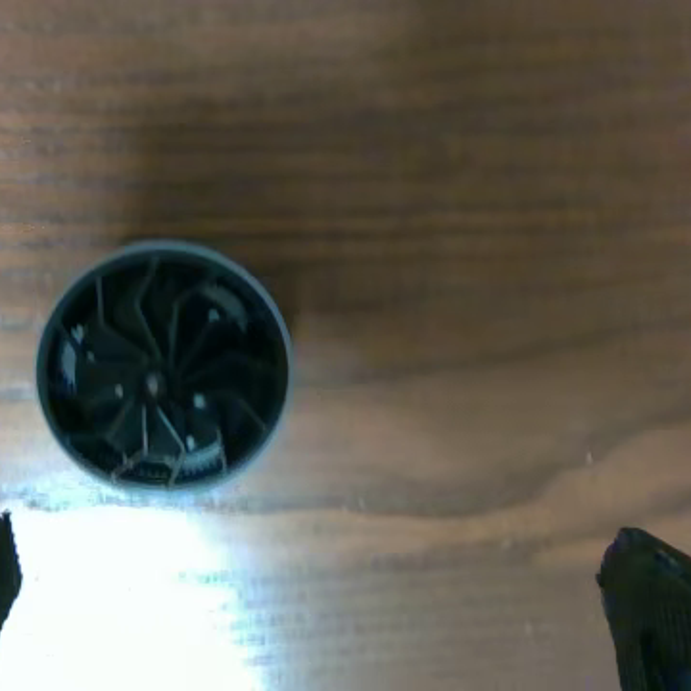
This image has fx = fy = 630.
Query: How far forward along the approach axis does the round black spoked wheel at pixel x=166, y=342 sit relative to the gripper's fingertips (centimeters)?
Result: 4.0 centimeters
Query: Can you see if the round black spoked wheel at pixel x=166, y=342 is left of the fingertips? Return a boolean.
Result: True
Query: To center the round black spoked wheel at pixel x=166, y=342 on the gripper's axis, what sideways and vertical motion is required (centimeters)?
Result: Left 2.7 centimeters / up 2.0 centimeters
